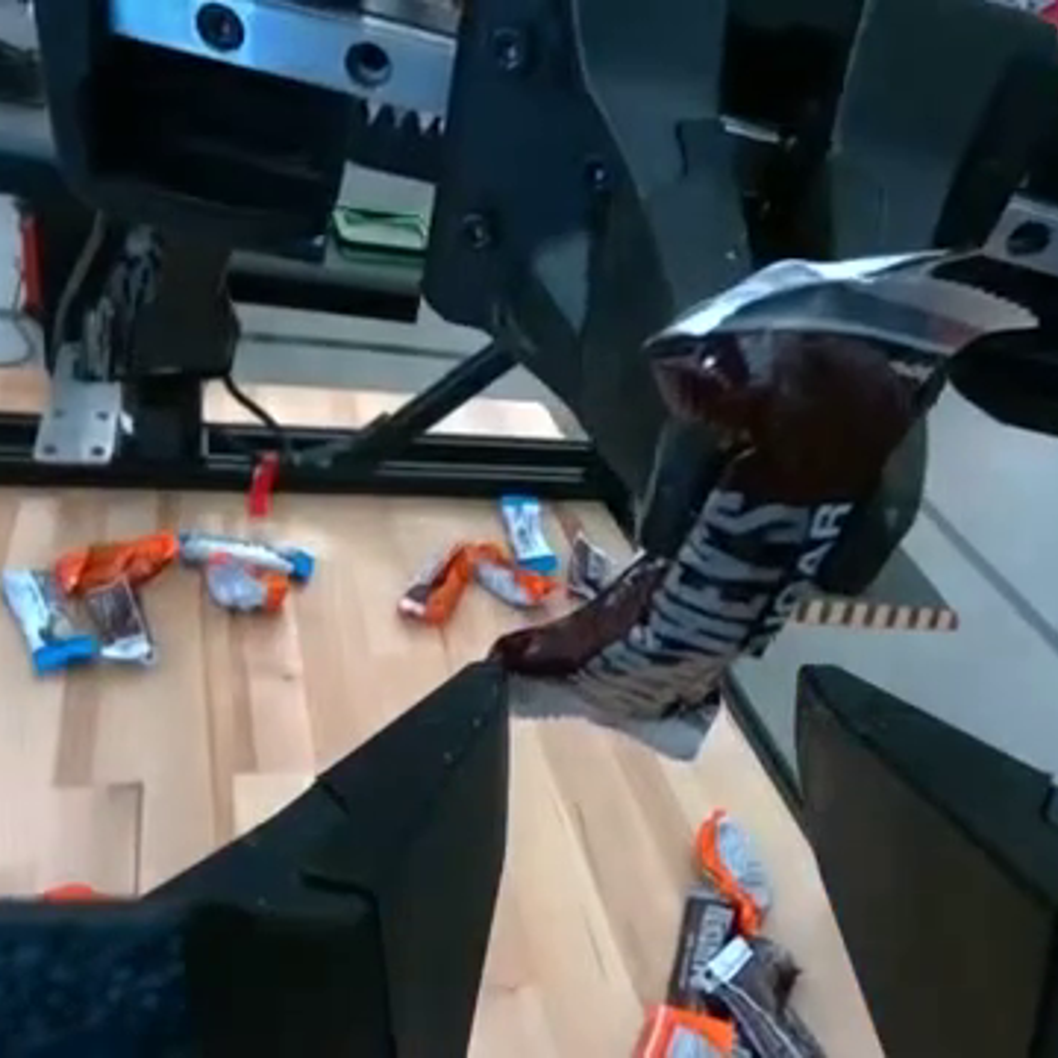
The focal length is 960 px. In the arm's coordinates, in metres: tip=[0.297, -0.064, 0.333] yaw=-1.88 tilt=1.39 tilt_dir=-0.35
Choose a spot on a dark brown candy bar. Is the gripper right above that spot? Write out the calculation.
Dark brown candy bar: pixel (733, 515)
Spot straight below the gripper: (657, 703)
Offset right in the picture ≈ -0.005 m (as if seen from straight overhead; perspective puts the point's pixel right of the landing spot)
Offset up in the picture ≈ -0.020 m (as if seen from straight overhead; perspective puts the point's pixel above the landing spot)
Picture right, in the arm's axes = (cos(yaw), sin(yaw)) = (cos(-1.88), sin(-1.88)) = (-0.304, -0.953)
Picture up, in the arm's axes = (-sin(yaw), cos(yaw)) = (0.953, -0.304)
Move = offset right · picture right + offset up · picture up = -0.005 · (-0.304, -0.953) + (-0.020) · (0.953, -0.304) = (-0.018, 0.011) m
Goal = tip + move = (0.297, -0.064) + (-0.018, 0.011) = (0.279, -0.053) m
Distance to move = √((-0.018)² + 0.011²) = 0.021 m
Lined up (within 0.02 m)? 0.021 ≥ 0.02, so no
